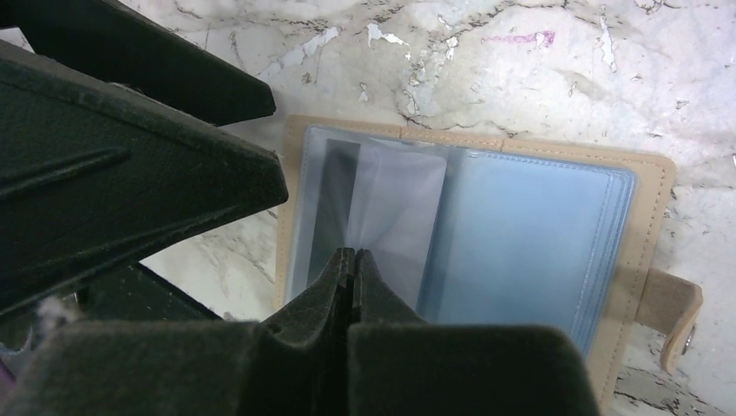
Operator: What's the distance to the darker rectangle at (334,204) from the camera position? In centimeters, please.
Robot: 16.2 centimetres.
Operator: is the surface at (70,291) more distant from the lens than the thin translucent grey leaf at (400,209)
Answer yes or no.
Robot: No.
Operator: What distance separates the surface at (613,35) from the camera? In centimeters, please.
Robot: 13.3 centimetres.
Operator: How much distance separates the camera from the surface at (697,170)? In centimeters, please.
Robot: 13.0 centimetres.
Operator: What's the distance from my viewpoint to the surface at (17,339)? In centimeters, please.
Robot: 30.6 centimetres.
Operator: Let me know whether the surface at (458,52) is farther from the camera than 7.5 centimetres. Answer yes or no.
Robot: Yes.
